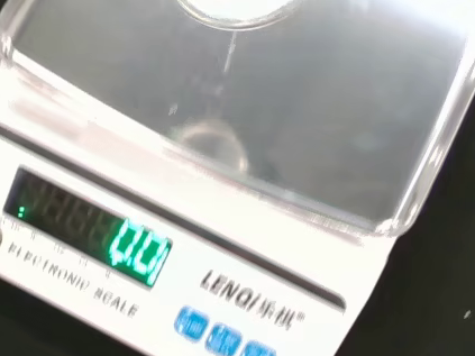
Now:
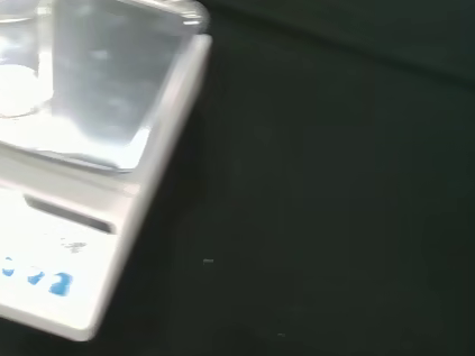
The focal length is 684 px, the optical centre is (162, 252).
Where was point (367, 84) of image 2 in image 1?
out of view
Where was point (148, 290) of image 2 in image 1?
[376, 349]
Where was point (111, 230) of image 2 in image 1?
[346, 303]
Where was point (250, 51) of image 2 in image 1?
out of view
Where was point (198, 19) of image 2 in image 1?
out of view
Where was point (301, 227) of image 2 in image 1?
out of view
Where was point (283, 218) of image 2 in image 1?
out of view
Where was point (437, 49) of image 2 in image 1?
out of view
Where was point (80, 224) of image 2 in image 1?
[300, 286]
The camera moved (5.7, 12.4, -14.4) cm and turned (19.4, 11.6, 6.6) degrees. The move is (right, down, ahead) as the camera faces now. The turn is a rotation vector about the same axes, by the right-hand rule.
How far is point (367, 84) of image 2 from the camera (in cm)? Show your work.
In image 1: out of view, so can't triangulate
Estimated depth ≈ 58.2 cm
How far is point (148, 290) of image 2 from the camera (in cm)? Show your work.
In image 1: (376, 349)
Lens distortion: small
With the camera's turn undone = (376, 349) rotated by (-19.4, -11.6, -6.6) degrees = (269, 577)
Shift in y = 577 - 290 = 287 px
Pixels from centre = 577 - 252 = 325 px
Depth = (focal length · move down - pixels from centre · move ahead) / shift = (684 · 12.4 - 325 · (-14.4)) / 287 = (8481.6 - (-4680)) / 287 = 13161.6 / 287 = 45.9 cm
